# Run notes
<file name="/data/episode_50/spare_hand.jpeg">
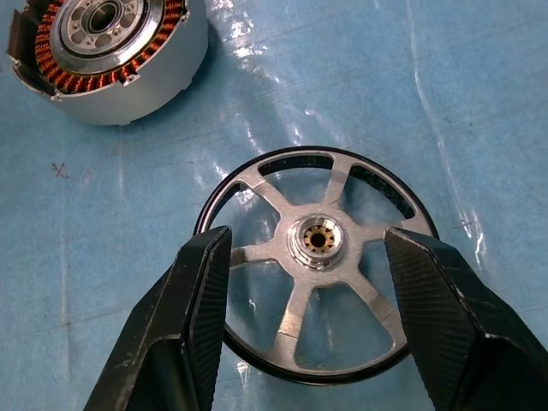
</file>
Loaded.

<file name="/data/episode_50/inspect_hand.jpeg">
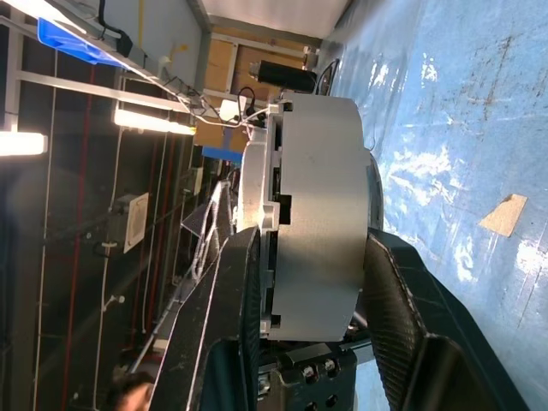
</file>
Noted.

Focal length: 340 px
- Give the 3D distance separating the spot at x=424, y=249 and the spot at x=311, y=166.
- 8 in
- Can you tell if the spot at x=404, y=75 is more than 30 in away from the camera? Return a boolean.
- false
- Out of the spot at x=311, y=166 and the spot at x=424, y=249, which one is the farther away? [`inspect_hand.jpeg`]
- the spot at x=424, y=249
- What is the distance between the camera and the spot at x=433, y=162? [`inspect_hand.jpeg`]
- 11 in
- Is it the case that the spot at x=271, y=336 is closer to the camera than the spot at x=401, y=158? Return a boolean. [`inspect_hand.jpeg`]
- true
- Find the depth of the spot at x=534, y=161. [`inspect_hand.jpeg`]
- 7 in
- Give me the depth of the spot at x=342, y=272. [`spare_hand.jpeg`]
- 4 in
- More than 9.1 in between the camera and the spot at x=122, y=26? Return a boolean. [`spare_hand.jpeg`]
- false
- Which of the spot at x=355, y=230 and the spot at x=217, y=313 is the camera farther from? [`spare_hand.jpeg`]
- the spot at x=355, y=230
